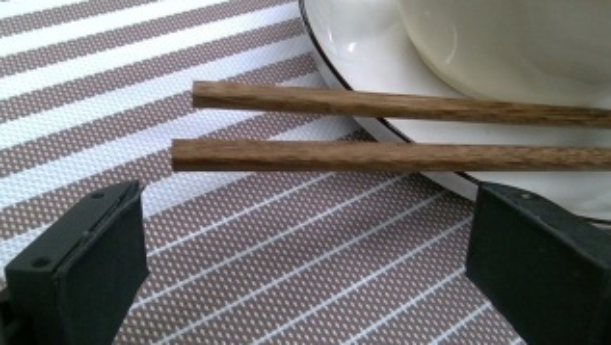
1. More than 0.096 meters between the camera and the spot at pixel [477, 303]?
yes
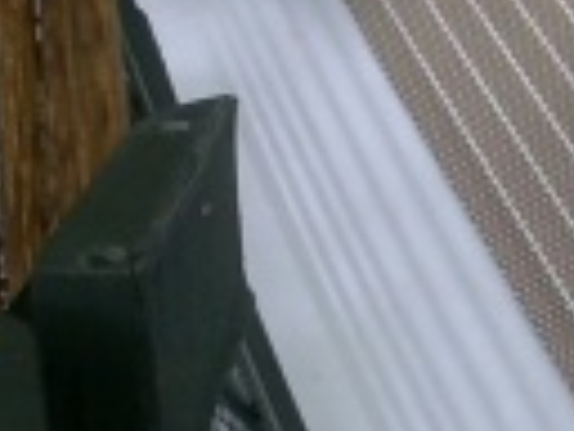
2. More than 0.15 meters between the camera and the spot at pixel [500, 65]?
yes
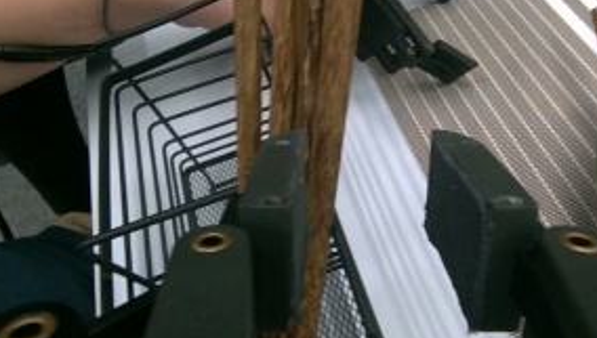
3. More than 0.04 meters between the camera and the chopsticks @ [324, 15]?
yes
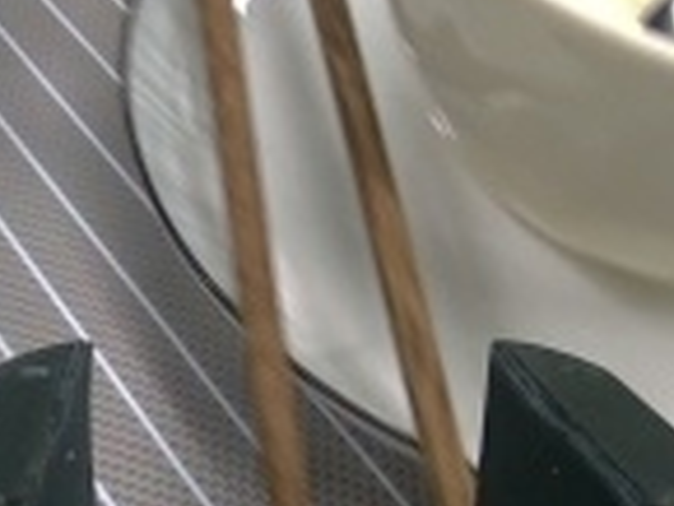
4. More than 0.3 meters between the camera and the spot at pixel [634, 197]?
no
